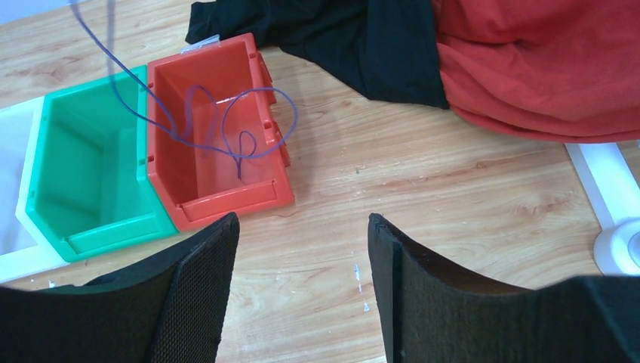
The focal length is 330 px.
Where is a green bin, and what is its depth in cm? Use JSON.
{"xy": [96, 212], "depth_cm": 36.8}
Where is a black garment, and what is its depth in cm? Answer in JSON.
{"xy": [367, 39], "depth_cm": 34.0}
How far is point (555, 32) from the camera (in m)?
0.312
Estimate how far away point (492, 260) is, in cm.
29.1
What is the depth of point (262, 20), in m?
0.390
